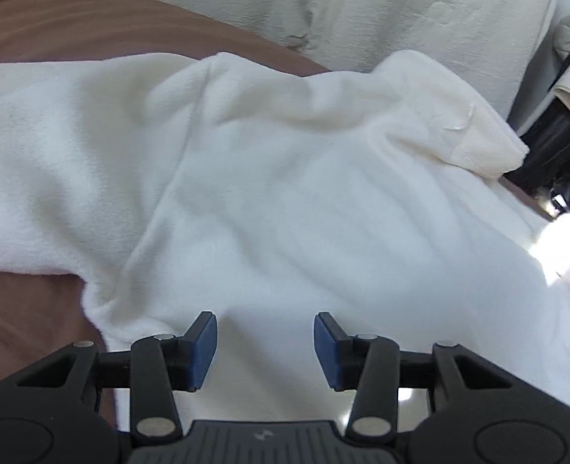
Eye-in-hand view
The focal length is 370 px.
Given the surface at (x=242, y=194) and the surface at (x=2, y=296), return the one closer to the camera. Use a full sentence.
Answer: Looking at the surface at (x=242, y=194) and the surface at (x=2, y=296), what sits nearer the lens is the surface at (x=2, y=296).
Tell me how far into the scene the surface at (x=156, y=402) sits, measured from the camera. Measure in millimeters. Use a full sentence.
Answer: From the viewpoint of this photo, the surface at (x=156, y=402) is 69 millimetres away.
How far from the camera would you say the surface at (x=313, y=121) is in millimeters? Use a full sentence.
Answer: Measured from the camera, the surface at (x=313, y=121) is 295 millimetres away.
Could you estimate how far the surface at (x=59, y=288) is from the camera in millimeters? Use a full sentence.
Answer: The surface at (x=59, y=288) has a depth from the camera of 148 millimetres.
